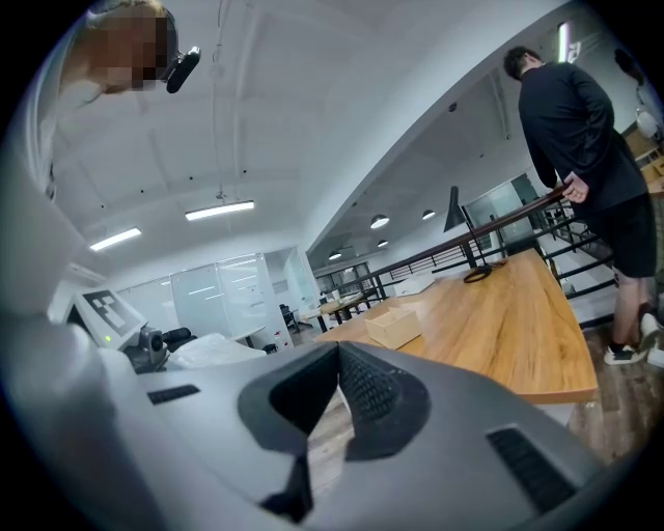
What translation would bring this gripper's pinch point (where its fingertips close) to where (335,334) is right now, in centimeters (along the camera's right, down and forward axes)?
(0.5, 32.5, 68.8)

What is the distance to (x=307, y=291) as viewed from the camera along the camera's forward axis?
4.018 metres

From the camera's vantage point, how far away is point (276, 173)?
2.976 m

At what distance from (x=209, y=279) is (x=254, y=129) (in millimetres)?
3086

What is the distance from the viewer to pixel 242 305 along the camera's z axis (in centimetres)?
303.4

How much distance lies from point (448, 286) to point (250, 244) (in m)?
3.837

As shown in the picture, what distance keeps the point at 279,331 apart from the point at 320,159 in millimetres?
3618

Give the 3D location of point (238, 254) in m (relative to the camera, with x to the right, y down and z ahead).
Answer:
(-2.258, -0.212, 3.268)

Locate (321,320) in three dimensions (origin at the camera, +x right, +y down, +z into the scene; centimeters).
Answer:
(-20.8, 80.4, 211.5)

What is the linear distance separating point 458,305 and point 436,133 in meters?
4.353

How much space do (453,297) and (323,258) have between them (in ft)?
17.580

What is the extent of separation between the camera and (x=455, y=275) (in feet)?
2.967

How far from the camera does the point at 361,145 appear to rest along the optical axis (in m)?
1.748

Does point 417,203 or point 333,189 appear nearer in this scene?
point 333,189

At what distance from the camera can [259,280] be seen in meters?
3.350

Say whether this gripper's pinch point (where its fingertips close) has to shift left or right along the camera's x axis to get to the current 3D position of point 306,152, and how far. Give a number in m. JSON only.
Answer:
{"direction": "left", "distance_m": 0.593}

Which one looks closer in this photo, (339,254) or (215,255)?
(215,255)

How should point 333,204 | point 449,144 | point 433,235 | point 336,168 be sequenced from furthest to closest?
1. point 433,235
2. point 449,144
3. point 333,204
4. point 336,168

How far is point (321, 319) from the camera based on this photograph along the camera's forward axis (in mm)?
2113

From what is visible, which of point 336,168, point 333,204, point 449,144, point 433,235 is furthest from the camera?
point 433,235

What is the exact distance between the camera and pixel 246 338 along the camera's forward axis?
247.9cm

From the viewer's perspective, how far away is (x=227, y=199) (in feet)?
9.661

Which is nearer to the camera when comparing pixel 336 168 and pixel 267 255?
pixel 336 168

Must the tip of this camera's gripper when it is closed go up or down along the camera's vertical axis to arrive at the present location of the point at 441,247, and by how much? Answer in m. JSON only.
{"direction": "up", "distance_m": 0.202}

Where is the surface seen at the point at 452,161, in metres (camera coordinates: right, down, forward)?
(3.609, -3.173, 3.647)

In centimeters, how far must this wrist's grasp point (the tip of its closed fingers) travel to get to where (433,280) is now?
114.6

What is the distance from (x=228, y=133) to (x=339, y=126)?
1.789 m
